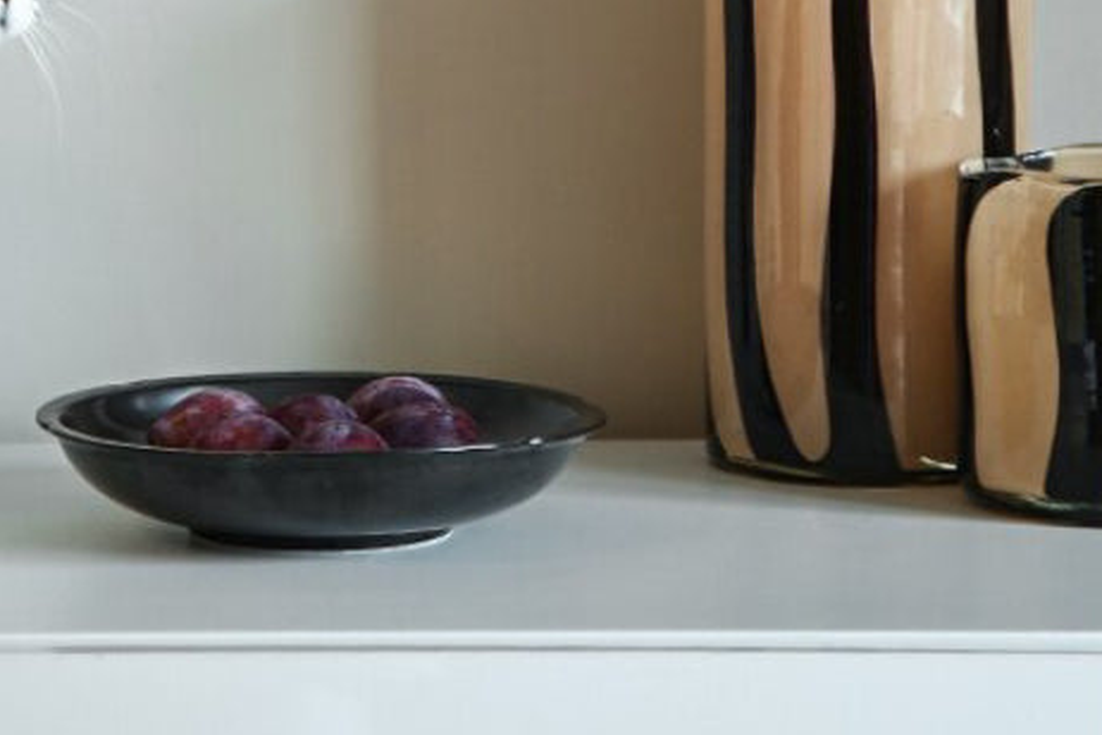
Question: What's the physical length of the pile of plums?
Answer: 12 cm.

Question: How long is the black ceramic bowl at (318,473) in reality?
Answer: 19 cm.

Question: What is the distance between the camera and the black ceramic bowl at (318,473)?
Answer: 140 cm.

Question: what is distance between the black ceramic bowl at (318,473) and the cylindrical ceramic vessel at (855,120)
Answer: 27 cm.

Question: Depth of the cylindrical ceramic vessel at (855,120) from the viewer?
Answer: 153 cm.

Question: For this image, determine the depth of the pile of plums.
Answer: 144 cm.

